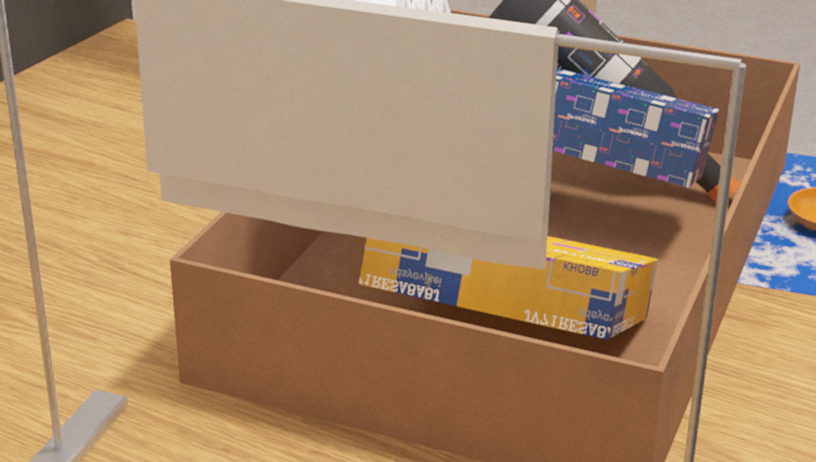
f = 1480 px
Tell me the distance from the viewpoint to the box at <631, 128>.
The camera is 1.38 m from the box at <631, 128>.

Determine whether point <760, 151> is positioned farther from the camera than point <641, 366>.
yes

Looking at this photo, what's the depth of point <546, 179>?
I'd say 0.90 m.

